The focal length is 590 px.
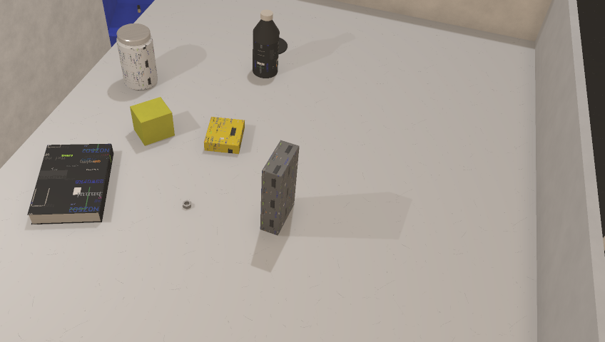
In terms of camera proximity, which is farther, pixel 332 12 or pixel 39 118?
pixel 39 118

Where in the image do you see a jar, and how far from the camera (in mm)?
(137, 56), 1363 mm

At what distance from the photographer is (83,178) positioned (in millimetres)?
1187

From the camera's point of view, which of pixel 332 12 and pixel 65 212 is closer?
pixel 65 212

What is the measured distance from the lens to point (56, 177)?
1.19 meters

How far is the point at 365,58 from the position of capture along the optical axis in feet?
5.25

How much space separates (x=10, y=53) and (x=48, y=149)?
596 mm

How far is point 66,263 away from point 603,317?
0.89 meters

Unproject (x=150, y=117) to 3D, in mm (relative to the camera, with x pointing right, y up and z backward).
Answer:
(-327, 116, -1271)

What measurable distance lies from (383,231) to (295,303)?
245 mm

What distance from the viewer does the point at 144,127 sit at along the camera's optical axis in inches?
49.98

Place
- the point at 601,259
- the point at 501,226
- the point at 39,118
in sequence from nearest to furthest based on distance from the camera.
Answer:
the point at 601,259
the point at 501,226
the point at 39,118

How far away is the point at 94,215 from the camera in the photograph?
3.731 ft

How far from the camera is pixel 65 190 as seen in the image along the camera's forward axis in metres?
1.16

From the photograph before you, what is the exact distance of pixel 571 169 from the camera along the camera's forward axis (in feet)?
3.54

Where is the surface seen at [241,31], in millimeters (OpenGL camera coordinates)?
(-171, 391, -1650)

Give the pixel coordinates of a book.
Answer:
[72,184]

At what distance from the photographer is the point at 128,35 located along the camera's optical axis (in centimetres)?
134.7

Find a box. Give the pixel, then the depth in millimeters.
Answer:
(278, 187), 1057 millimeters

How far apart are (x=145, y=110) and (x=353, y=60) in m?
0.59
